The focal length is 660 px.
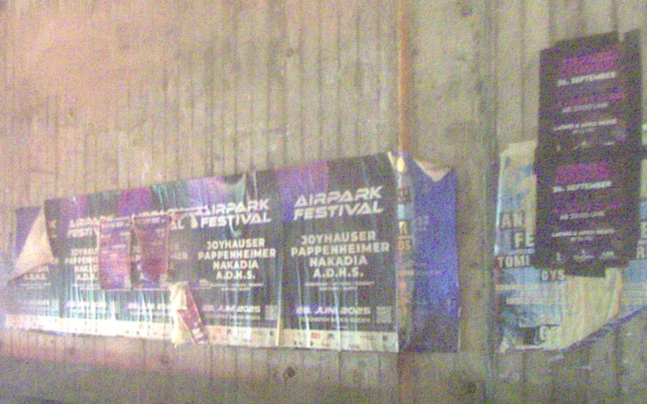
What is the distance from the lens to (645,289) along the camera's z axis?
240cm

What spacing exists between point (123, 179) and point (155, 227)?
1.25 feet

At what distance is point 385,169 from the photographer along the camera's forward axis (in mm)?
2861

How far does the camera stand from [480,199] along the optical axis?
2.74 meters

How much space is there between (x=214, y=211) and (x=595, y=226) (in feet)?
5.68

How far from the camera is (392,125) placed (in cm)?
290

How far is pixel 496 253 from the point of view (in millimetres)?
2660

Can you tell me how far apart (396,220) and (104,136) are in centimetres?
197

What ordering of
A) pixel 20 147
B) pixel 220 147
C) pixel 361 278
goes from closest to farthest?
pixel 361 278 < pixel 220 147 < pixel 20 147

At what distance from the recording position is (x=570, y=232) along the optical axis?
2.53 meters

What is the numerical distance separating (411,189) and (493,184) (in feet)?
1.09

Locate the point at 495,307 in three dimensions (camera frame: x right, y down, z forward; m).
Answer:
(0.65, 0.40, 2.63)

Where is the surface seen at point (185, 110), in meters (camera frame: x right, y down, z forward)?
(-0.74, -0.48, 3.53)

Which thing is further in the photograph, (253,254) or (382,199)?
(253,254)

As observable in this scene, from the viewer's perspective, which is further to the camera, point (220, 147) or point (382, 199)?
point (220, 147)

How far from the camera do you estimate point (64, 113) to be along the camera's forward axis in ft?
13.3

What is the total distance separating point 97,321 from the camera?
12.3ft

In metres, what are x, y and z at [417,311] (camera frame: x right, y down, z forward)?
(0.38, 0.44, 2.79)

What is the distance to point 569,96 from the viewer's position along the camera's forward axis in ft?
8.44

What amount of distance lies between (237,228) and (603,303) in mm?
1604

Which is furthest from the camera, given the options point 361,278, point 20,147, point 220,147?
point 20,147

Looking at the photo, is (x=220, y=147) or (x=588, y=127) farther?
(x=220, y=147)

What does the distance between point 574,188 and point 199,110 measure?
6.13 feet
